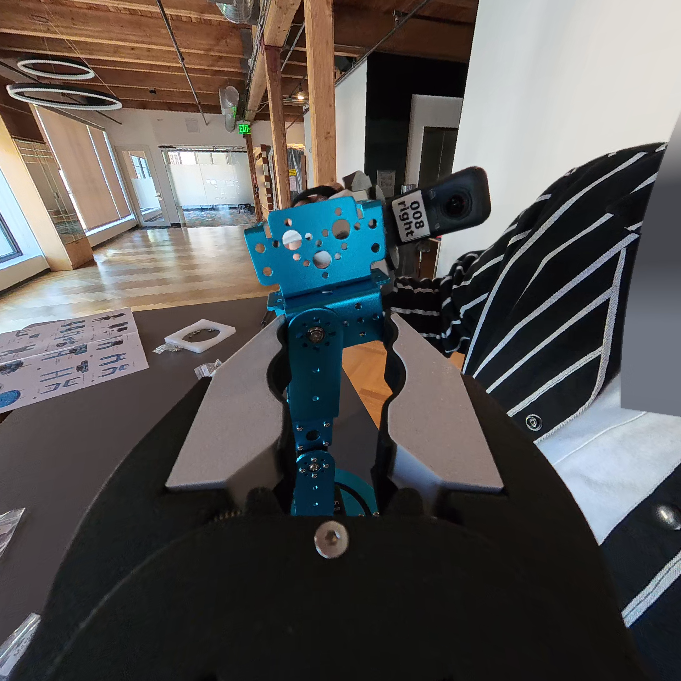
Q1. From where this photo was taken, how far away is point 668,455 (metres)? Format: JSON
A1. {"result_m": 0.18}

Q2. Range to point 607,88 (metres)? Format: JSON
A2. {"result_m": 1.68}

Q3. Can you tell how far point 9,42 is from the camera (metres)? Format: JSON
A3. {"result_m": 4.24}

